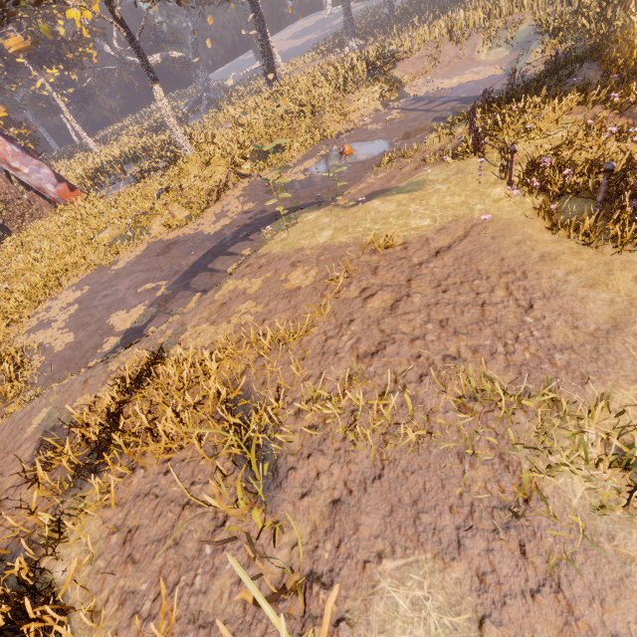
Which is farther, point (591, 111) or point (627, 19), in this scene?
point (627, 19)

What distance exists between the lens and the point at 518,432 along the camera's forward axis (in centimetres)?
342

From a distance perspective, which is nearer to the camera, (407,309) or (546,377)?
(546,377)

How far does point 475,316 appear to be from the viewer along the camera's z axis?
4.85 m

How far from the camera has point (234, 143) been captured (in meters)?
17.5

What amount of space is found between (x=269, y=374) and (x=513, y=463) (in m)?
3.23

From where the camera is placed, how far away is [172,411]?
489 centimetres

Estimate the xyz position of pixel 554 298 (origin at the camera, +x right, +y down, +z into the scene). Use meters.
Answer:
(3.47, -0.30, 4.67)

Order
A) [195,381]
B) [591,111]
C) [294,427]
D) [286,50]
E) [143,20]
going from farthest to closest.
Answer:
[286,50] → [143,20] → [591,111] → [195,381] → [294,427]

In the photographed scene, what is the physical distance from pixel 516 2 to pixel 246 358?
93.1 feet

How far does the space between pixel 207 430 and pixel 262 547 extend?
1.38 metres

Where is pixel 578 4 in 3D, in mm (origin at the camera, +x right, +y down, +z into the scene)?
(12143, -14650, 14859)

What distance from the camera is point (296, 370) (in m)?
5.02

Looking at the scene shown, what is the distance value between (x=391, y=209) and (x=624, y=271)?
4802 millimetres

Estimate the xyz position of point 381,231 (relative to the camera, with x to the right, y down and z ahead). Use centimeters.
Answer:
(148, -203, 744)

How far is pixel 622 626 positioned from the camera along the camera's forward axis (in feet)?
7.51

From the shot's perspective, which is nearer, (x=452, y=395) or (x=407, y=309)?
(x=452, y=395)

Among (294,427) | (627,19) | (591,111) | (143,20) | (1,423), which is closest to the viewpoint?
(294,427)

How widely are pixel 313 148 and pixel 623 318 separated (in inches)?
656

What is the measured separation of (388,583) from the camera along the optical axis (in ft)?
9.25

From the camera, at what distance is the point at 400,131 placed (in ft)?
48.5

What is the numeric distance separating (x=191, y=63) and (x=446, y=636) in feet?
234

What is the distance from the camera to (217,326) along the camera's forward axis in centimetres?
656
